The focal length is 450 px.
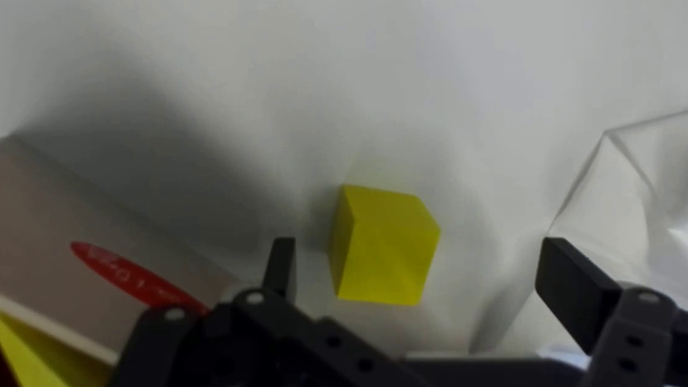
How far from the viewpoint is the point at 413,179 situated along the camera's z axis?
0.531 ft

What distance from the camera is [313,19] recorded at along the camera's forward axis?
13.5cm

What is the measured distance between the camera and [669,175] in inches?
6.92

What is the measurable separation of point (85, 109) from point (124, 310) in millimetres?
63

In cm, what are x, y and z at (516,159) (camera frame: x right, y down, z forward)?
(6.2, -1.2, 16.5)

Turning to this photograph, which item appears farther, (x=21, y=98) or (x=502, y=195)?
(x=502, y=195)

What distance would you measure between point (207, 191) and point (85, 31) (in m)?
0.058

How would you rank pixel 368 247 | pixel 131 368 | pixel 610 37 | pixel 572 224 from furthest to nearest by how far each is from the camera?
1. pixel 572 224
2. pixel 610 37
3. pixel 368 247
4. pixel 131 368

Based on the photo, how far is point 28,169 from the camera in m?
0.130

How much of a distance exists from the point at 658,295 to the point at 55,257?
0.155 metres

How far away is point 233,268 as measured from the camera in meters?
0.166

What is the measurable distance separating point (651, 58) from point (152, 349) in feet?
0.575

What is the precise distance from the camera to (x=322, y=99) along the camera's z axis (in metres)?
0.145

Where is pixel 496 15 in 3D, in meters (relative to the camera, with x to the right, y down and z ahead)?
(0.047, -0.055, 0.142)

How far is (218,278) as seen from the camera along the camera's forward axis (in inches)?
6.20

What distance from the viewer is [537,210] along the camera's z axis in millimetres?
175

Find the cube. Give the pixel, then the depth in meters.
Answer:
(388, 248), 0.130 meters

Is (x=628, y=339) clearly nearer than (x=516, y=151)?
Yes
